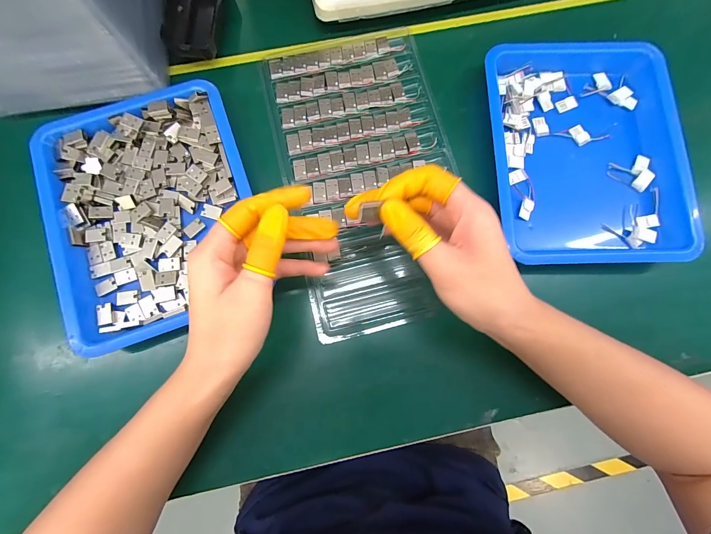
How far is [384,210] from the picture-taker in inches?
7.76

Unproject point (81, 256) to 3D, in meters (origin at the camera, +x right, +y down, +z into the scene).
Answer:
(-0.240, -0.009, 0.277)

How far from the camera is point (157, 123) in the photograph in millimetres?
297

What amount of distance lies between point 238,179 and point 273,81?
117mm

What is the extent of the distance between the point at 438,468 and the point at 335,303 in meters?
0.251

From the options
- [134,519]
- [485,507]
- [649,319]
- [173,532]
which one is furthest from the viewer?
[173,532]

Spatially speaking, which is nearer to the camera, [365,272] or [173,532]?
[365,272]

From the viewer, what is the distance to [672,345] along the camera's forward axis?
28.5cm

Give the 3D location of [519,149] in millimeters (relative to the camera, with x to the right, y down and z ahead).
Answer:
(159, -113, 305)

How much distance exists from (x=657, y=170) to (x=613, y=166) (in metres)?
0.038

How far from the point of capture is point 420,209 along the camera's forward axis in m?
0.219

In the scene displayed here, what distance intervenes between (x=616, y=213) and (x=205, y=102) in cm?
40.7

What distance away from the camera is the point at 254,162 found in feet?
1.004

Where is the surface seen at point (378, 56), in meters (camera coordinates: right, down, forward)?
(0.024, -0.215, 0.323)

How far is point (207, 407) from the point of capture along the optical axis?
7.66 inches

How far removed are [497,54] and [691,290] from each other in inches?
11.28

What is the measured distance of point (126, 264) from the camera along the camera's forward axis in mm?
283

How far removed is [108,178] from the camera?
0.952 ft

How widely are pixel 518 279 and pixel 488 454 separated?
0.356 metres

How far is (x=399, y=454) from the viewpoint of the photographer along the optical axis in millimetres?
393

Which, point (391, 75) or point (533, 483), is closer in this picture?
point (391, 75)

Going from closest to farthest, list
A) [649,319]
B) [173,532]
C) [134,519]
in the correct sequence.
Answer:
[134,519], [649,319], [173,532]

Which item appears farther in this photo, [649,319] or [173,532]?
[173,532]
